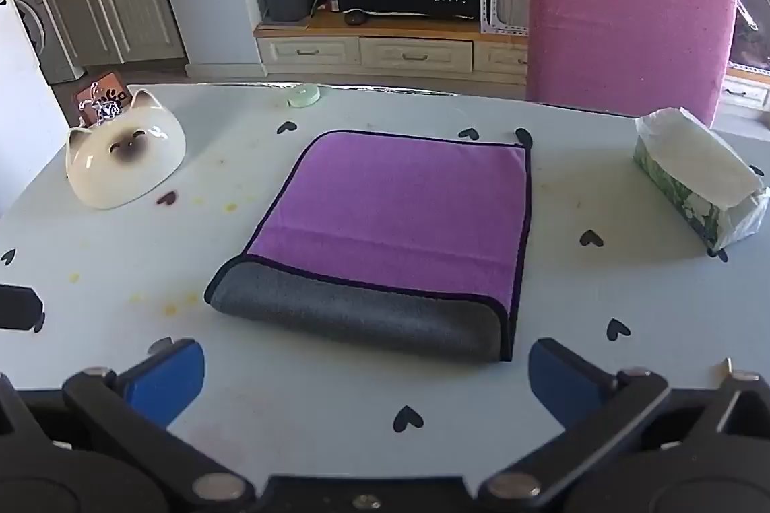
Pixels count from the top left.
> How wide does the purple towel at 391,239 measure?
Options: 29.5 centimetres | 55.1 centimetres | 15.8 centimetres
29.5 centimetres
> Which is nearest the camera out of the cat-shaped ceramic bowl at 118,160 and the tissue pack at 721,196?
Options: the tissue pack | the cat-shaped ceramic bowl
the tissue pack
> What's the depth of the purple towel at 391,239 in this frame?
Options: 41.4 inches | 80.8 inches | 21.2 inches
21.2 inches
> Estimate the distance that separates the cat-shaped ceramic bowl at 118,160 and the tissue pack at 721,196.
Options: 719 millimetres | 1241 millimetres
719 millimetres
